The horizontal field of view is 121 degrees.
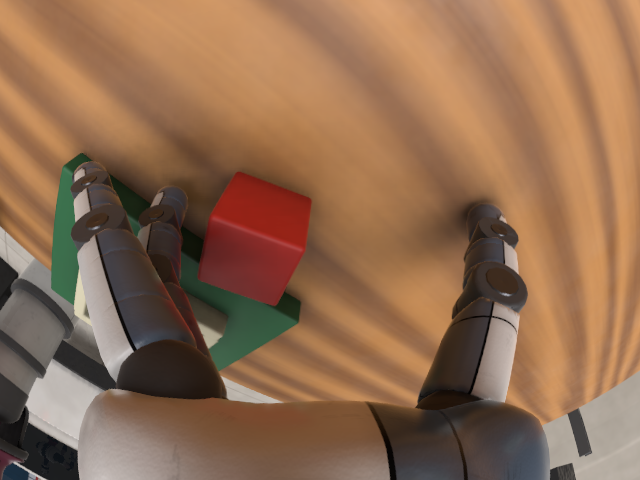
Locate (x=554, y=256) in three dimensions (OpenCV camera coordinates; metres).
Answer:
(0.152, 0.011, 0.155)

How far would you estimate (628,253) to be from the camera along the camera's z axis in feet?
0.491

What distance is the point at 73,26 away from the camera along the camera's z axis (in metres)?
0.083

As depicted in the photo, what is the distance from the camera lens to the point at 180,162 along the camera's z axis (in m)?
0.131

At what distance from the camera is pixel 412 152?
0.404ft

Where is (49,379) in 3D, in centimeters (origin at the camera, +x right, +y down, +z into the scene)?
(-211.1, 108.9, 151.4)

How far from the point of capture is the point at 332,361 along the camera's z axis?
0.235m

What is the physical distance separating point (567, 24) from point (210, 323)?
234 millimetres

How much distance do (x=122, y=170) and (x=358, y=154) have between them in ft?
0.395

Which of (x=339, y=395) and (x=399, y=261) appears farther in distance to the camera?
(x=339, y=395)

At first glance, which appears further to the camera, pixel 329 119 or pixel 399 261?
pixel 399 261

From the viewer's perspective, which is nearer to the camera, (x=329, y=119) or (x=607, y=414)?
(x=329, y=119)

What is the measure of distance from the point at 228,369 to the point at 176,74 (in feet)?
0.812

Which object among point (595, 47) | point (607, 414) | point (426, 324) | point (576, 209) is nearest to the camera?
point (595, 47)

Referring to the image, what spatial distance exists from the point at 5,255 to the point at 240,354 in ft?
9.211

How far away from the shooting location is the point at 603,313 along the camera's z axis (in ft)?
0.644

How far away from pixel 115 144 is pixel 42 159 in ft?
0.223

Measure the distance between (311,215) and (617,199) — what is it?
19.3 centimetres

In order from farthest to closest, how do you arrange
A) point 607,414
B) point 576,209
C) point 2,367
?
1. point 607,414
2. point 2,367
3. point 576,209

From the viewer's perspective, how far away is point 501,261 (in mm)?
95

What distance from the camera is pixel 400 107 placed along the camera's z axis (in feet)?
0.365

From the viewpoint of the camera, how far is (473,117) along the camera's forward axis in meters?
0.110

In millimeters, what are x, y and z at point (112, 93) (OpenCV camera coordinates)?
(-97, -68, 107)
